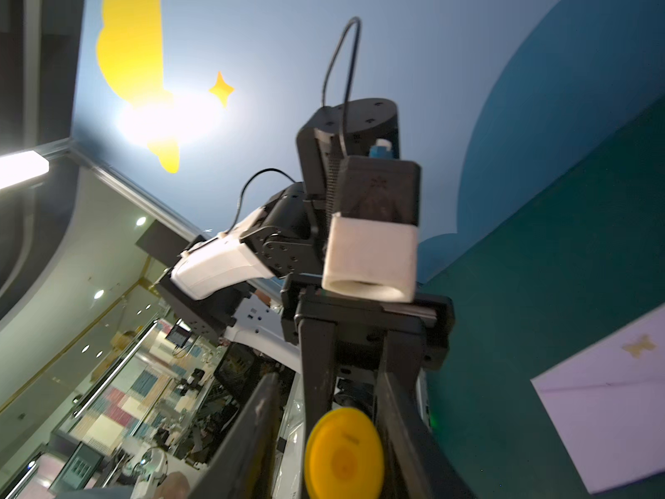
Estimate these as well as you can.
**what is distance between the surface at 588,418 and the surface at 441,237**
37 cm

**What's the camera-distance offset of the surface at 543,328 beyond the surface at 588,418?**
8 cm

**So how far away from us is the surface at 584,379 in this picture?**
33 cm

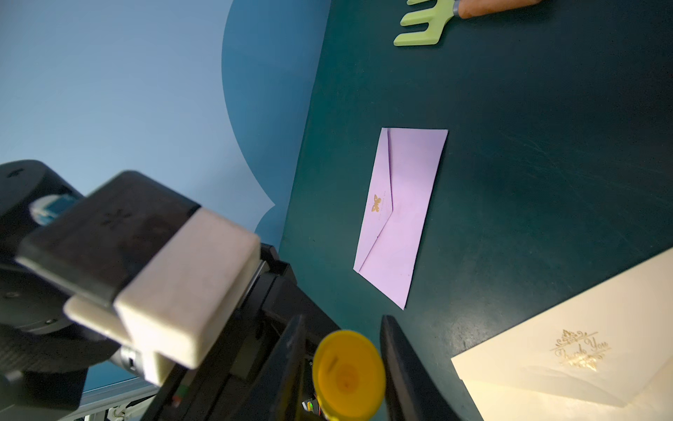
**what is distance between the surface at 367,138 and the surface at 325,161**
13 cm

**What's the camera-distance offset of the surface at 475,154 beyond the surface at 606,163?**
8 cm

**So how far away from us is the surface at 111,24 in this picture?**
39 cm

